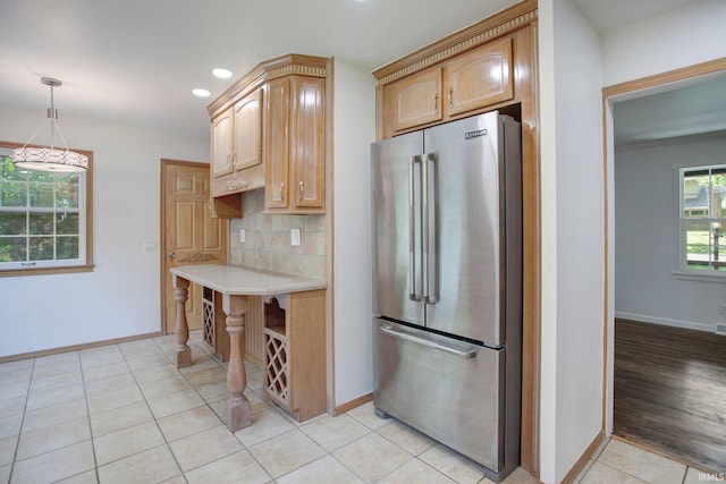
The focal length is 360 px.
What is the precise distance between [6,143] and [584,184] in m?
4.86

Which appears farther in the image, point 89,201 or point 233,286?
point 89,201

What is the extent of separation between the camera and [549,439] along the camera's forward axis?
173cm

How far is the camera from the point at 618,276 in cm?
519

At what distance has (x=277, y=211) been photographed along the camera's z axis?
8.09ft

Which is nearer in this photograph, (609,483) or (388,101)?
(609,483)

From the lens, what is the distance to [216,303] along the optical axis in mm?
3459

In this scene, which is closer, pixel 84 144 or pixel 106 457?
pixel 106 457

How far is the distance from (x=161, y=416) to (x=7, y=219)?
2.68m

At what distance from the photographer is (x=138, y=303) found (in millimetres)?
4109

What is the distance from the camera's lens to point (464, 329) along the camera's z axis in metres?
1.88

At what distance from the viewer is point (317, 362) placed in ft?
8.00

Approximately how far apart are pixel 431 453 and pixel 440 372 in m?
0.49

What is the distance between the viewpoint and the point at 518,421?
1.88 m

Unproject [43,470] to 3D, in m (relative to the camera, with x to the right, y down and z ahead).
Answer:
(-1.69, 1.22, 1.89)

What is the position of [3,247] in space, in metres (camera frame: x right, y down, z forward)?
(-3.43, 0.05, 3.40)

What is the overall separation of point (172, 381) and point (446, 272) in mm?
2526

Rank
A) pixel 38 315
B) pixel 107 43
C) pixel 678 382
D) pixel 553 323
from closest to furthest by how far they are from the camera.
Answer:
pixel 553 323, pixel 107 43, pixel 678 382, pixel 38 315

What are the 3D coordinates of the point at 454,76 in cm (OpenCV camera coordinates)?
(54, -99, 212)

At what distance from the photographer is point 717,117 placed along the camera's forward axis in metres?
3.64

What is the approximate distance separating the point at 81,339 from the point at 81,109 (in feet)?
7.75

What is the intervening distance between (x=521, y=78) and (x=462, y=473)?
2.08 metres

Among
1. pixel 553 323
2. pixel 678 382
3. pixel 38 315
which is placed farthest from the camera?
pixel 38 315
